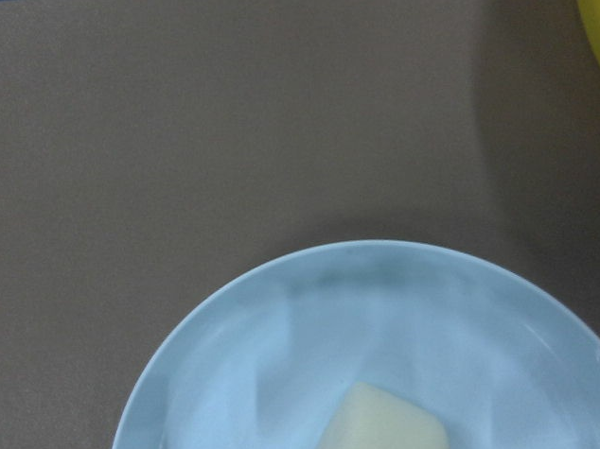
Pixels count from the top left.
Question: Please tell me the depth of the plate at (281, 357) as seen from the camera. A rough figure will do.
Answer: Approximately 16 centimeters

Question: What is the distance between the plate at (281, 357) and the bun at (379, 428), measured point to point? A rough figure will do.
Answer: Approximately 4 centimeters

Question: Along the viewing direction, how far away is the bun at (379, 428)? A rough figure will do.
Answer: Approximately 15 centimeters

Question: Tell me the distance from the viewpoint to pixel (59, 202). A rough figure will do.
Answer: Approximately 18 centimeters

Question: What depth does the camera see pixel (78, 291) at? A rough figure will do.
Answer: Approximately 18 centimeters

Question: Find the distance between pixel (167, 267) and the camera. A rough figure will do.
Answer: Approximately 17 centimeters

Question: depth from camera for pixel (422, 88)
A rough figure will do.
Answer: Approximately 17 centimeters

